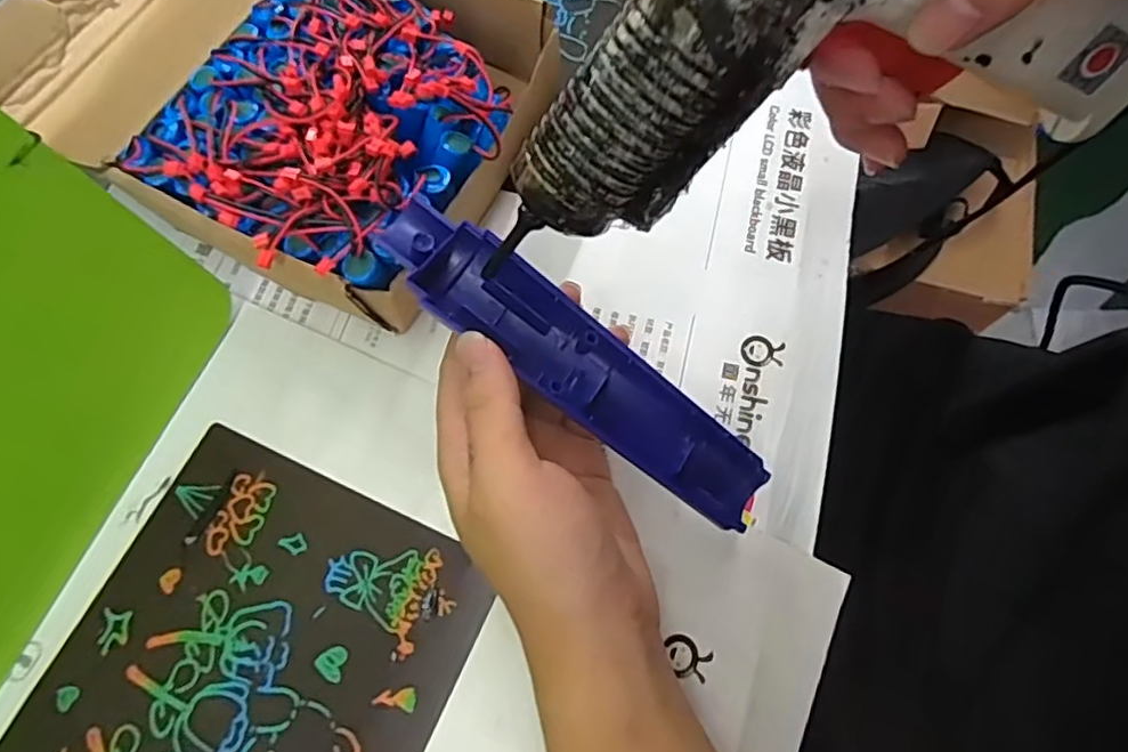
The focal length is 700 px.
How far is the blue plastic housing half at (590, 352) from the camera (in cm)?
26.4
